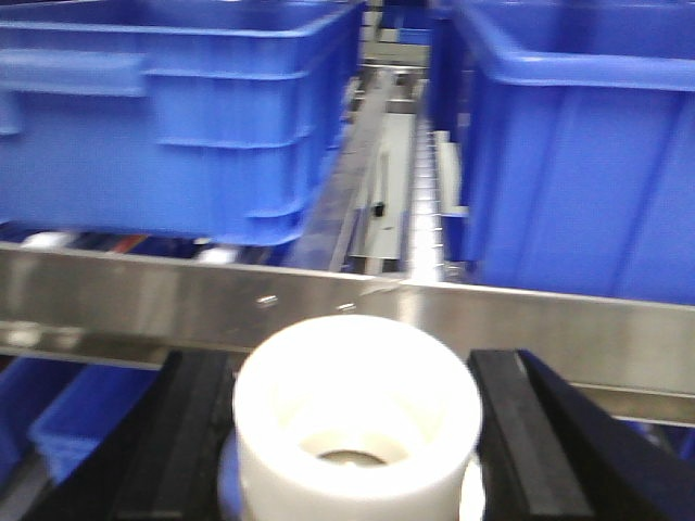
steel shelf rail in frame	1
